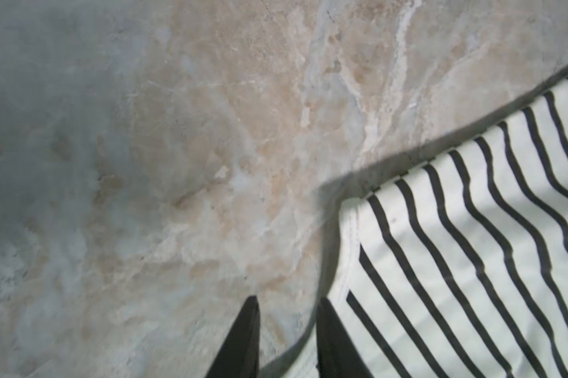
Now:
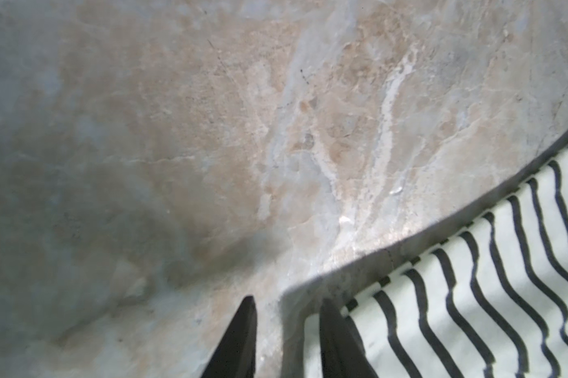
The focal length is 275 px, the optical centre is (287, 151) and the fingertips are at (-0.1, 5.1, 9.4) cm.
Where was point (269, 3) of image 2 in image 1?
out of view
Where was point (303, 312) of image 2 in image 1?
[339, 198]
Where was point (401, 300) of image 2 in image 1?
[418, 187]
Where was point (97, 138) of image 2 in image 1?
[192, 69]
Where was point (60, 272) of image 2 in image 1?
[175, 159]
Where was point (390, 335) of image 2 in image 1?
[411, 219]
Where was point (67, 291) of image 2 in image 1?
[179, 171]
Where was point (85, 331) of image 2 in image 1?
[191, 199]
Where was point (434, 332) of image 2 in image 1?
[453, 222]
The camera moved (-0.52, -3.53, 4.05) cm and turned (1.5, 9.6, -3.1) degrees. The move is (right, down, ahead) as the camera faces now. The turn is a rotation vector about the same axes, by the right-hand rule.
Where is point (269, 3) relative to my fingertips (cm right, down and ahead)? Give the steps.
In image 1: out of view, so can't triangulate
Depth ≈ 10.8 cm
Right of the camera ≈ -0.7 cm
Down from the camera ≈ -5.5 cm
From the fingertips = (right, down, depth) - fingertips = (-0.7, -5.5, 10.8) - (-0.1, 5.1, 9.4) = (-0.6, -10.6, 1.4) cm
Would the fingertips close on that exact spot? no
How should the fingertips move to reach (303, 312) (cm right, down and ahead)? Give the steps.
In image 1: (339, 198)
Lens distortion: small
Without the rotation = (339, 198) rotated by (-1.5, -9.6, 3.1) degrees = (290, 206)
Disparity in y = 206 - 312 = -106 px
Pixels from centre = 206 - 151 = 55 px
Depth = (focal length × move down - pixels from centre × move ahead) / disparity = (275 × (-3.53) - 55 × 4.05) / (-106) = (-970.75 - 222.75) / (-106) = -1193.5 / (-106) = 11.3 cm
Right of the camera ≈ 0.7 cm
Down from the camera ≈ 6.2 cm
From the fingertips = (right, down, depth) - fingertips = (0.7, 6.2, 11.3) - (-0.1, 5.1, 9.4) = (0.8, 1.1, 1.9) cm
Would the fingertips close on that exact spot? maybe
